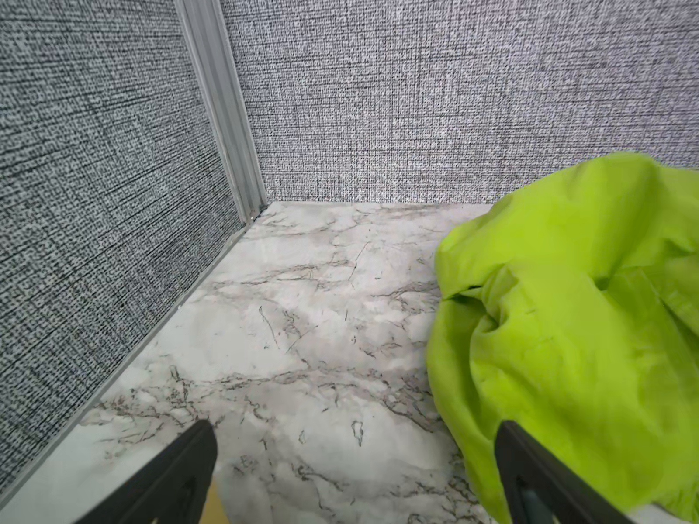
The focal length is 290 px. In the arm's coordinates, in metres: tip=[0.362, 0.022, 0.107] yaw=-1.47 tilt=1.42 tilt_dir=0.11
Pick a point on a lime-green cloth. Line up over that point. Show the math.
Lime-green cloth: pixel (597, 335)
Where the gripper would land: below the image
Gap right in the image ≈ 0.120 m
Gap up in the image ≈ 0.050 m
Image right, in the arm's axes = (cos(yaw), sin(yaw)) = (cos(-1.47), sin(-1.47)) = (0.101, -0.995)
Image up, in the arm's axes = (-sin(yaw), cos(yaw)) = (0.995, 0.101)
Move = gap right · image right + gap up · image up = 0.120 · (0.101, -0.995) + 0.050 · (0.995, 0.101) = (0.062, -0.114) m
Goal = tip + move = (0.362, 0.022) + (0.062, -0.114) = (0.424, -0.092) m
Length of the move = √(0.062² + (-0.114)²) = 0.130 m
Lined up before the move (within 0.02 m)? 0.130 ≥ 0.02, so no
